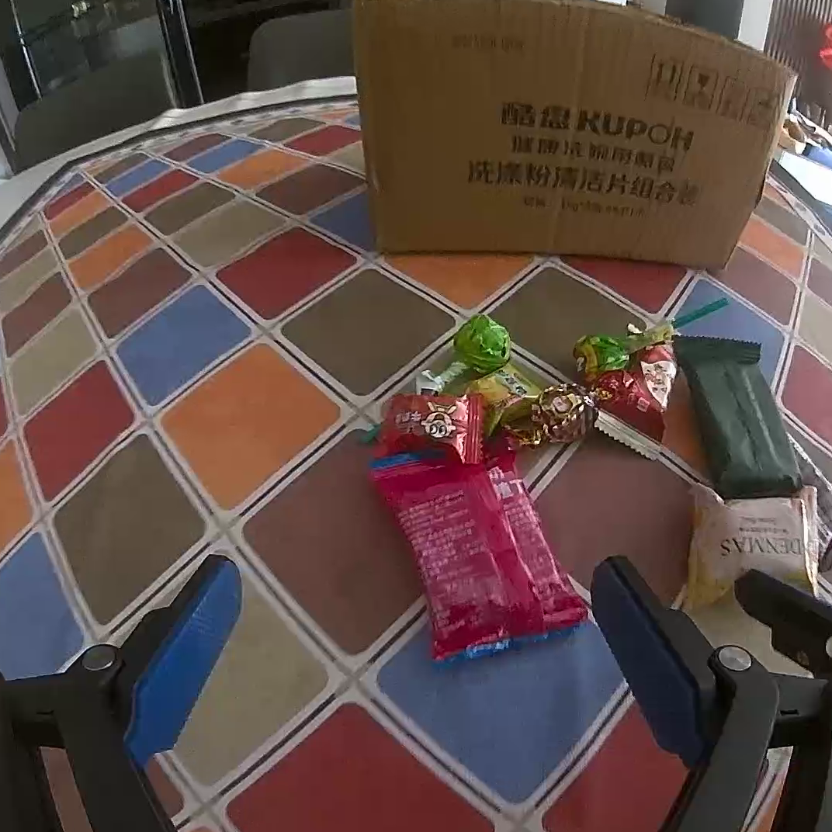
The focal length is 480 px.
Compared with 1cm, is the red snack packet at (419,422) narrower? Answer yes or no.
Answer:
No
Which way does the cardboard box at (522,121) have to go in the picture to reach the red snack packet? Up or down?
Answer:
Down
